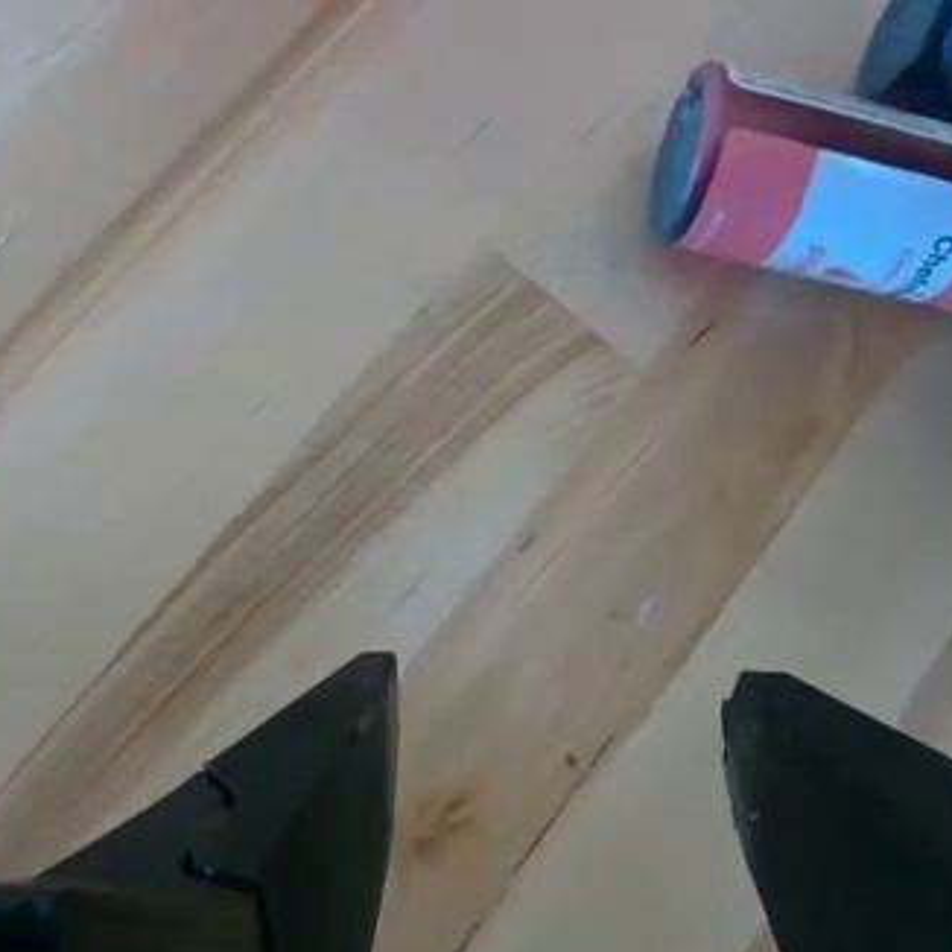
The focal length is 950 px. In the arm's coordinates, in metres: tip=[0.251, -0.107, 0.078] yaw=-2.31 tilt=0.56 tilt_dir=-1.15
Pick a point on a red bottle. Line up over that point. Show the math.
Red bottle: at (860, 217)
Where the gripper would land: (444, 694)
Offset right in the image ≈ 0.072 m
Offset up in the image ≈ 0.089 m
Image right, in the arm's axes = (cos(yaw), sin(yaw)) = (cos(-2.31), sin(-2.31)) = (-0.674, -0.739)
Image up, in the arm's axes = (-sin(yaw), cos(yaw)) = (0.739, -0.674)
Move = offset right * image right + offset up * image up = 0.072 * (-0.674, -0.739) + 0.089 * (0.739, -0.674) = (0.017, -0.113) m
Goal = tip + move = (0.251, -0.107) + (0.017, -0.113) = (0.268, -0.220) m
Length of the move = sqrt(0.017^2 + (-0.113)^2) = 0.114 m
Lined up before moving (within 0.02 m)? 0.114 >= 0.02, so no
